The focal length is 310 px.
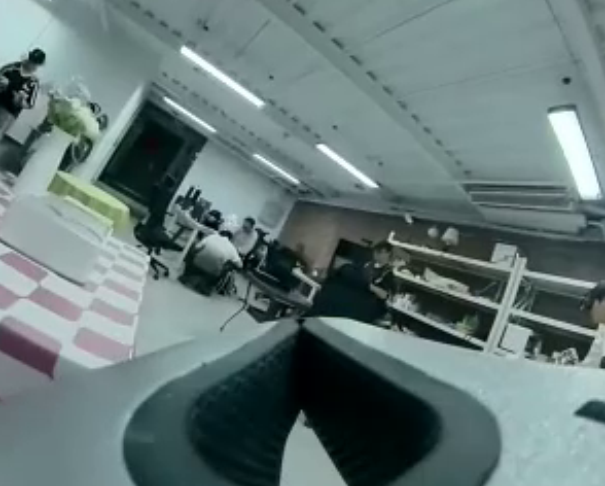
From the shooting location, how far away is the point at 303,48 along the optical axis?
2.861m

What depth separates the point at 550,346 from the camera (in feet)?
9.603

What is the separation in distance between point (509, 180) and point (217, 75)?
12.861 ft

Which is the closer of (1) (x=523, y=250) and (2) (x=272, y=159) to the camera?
(1) (x=523, y=250)

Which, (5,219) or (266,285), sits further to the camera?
(266,285)

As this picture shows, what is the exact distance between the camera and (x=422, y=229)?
4729 millimetres

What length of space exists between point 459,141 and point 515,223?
1.594 m

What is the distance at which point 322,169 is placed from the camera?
504.6cm

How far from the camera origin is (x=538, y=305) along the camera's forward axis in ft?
11.012

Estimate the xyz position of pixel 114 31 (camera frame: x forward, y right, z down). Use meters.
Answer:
(3.678, -3.025, -3.177)

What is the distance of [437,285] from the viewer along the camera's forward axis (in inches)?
159.46

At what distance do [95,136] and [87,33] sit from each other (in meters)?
4.736

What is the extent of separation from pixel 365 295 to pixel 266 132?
11.339 ft

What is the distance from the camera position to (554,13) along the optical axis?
1.283 metres

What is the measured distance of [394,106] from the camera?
119.05 inches

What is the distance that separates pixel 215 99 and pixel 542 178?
4.849 metres

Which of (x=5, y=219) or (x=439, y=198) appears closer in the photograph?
(x=5, y=219)

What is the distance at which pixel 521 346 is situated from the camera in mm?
2862

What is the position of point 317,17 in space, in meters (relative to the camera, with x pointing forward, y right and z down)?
(2.314, 0.153, -2.005)

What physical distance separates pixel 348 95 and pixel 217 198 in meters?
2.704

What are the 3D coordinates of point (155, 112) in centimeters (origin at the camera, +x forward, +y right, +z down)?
(461.4, -251.4, -212.1)

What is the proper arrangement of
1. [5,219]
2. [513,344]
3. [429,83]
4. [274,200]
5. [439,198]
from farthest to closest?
1. [274,200]
2. [439,198]
3. [513,344]
4. [429,83]
5. [5,219]

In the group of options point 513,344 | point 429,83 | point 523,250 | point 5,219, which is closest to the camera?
point 5,219
